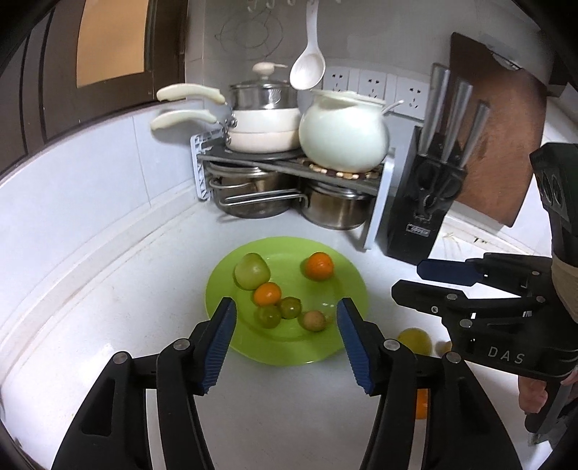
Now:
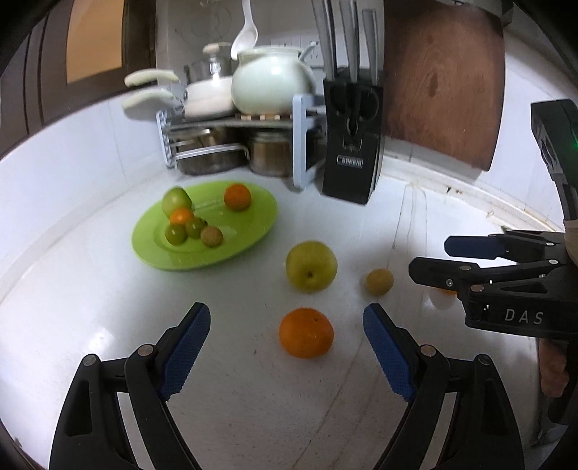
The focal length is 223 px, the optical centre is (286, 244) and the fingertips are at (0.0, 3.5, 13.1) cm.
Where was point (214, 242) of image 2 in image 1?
[319, 327]
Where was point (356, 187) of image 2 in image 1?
[419, 252]
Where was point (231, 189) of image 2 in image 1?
[313, 258]
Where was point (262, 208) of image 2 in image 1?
[347, 278]
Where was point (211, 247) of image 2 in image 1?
[315, 332]
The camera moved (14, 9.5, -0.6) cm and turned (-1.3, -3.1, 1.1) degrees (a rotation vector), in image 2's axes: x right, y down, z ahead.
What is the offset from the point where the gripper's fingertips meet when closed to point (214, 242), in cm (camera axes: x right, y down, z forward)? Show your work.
Match in image 1: (319, 327)
Lens distortion: small
With the camera's turn undone = (319, 327) rotated by (1.3, 3.1, -1.1) degrees = (333, 321)
Shift in x = 333 - 214 = 119 px
Pixels from centre = 333 - 286 = 47 px
Depth = (focal length * move right - pixels from centre * move ahead) / shift = (223 * 14 - 47 * (-0.6)) / 119 = (3122 - (-28.2)) / 119 = 3150.2 / 119 = 26.5 cm
Right of the camera: about -9.0 cm
Down from the camera: about -0.3 cm
From the fingertips = (right, down, depth) - fingertips = (-9.0, -0.3, 26.5) - (0.0, 3.5, 13.1) = (-9.0, -3.8, 13.4) cm
Would the fingertips close on that exact spot? no
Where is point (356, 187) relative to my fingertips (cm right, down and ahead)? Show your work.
Match in image 1: (419, 252)
Lens distortion: too large to triangulate
Estimated depth: about 33.9 cm
Right of the camera: about 11.3 cm
Down from the camera: about -9.3 cm
From the fingertips = (right, down, depth) - fingertips = (11.3, -9.3, 33.9) - (0.0, 3.5, 13.1) = (11.3, -12.8, 20.8) cm
Would the fingertips close on that exact spot? no
